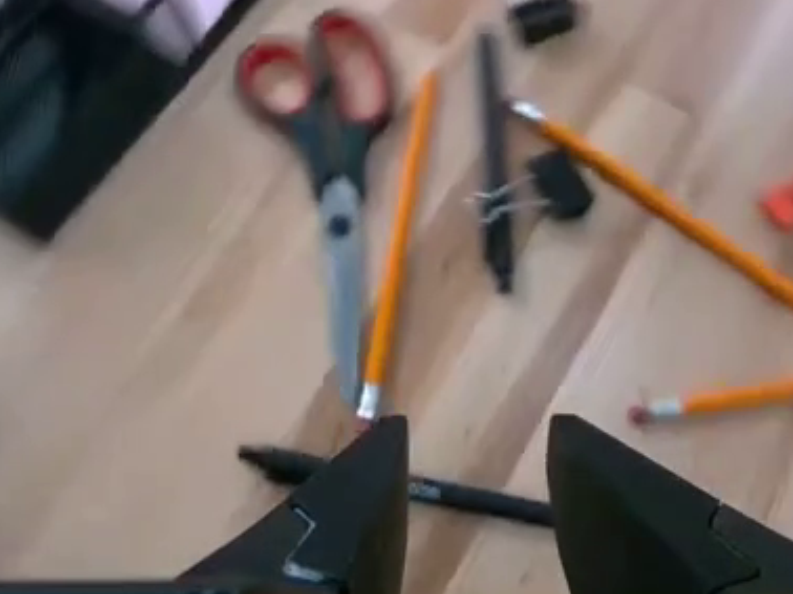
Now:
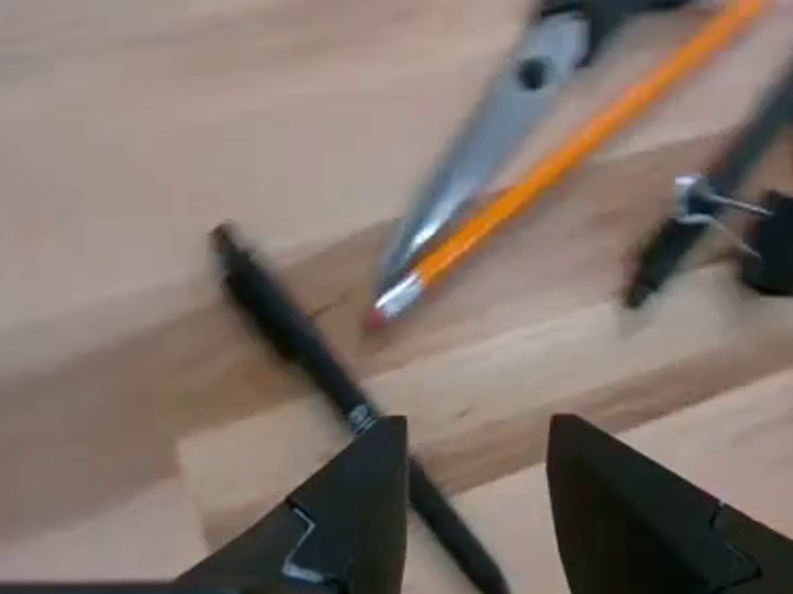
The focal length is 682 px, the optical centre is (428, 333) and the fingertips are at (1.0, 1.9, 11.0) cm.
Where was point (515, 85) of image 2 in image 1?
[333, 238]
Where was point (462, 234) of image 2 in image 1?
[375, 340]
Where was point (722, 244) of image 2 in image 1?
[528, 211]
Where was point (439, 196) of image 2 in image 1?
[347, 331]
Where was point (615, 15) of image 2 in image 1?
[357, 160]
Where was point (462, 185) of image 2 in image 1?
[353, 315]
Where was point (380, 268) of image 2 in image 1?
[345, 396]
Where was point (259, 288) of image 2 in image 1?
[286, 464]
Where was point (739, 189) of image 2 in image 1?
[510, 175]
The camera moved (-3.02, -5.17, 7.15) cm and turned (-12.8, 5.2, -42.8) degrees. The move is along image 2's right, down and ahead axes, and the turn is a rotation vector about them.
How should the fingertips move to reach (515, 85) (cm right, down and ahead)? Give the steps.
Match in image 1: (333, 238)
Lens distortion: small
Corrected for the turn = (333, 238) rotated by (12.8, -5.2, 42.8) degrees = (421, 20)
Parallax in x = 421 - 515 = -94 px
Pixels from centre = 421 - 428 = -7 px
Depth = (focal length * move right - pixels from centre * move ahead) / parallax = (682 * (-3.02) - (-7) * 7.15) / (-94) = (-2059.64 - (-50.05)) / (-94) = -2009.59 / (-94) = 21.4 cm
Right of the camera = (x - centre x) * depth / focal length = (515 - 428) * 21.4 / 682 = 2.7 cm
Down from the camera = (y - centre y) * depth / focal length = (85 - 333) * 21.4 / 682 = -7.8 cm
Offset = (right, down, depth) - fingertips = (2.7, -7.8, 21.4) - (1.0, 1.9, 11.0) = (1.7, -9.7, 10.4) cm
Between the fingers? no
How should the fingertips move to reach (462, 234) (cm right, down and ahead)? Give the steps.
Match in image 1: (375, 340)
Lens distortion: small
Corrected for the turn = (375, 340) rotated by (12.8, -5.2, 42.8) degrees = (381, 136)
Parallax in y = 136 - 234 = -98 px
Pixels from centre = 136 - 333 = -197 px
Depth = (focal length * move down - pixels from centre * move ahead) / parallax = (682 * (-5.17) - (-197) * 7.15) / (-98) = (-3525.94 - (-1408.55)) / (-98) = -2117.39 / (-98) = 21.6 cm
Right of the camera = (x - centre x) * depth / focal length = (462 - 428) * 21.6 / 682 = 1.1 cm
Down from the camera = (y - centre y) * depth / focal length = (234 - 333) * 21.6 / 682 = -3.1 cm
Offset = (right, down, depth) - fingertips = (1.1, -3.1, 21.6) - (1.0, 1.9, 11.0) = (0.1, -5.0, 10.6) cm
Between the fingers? no
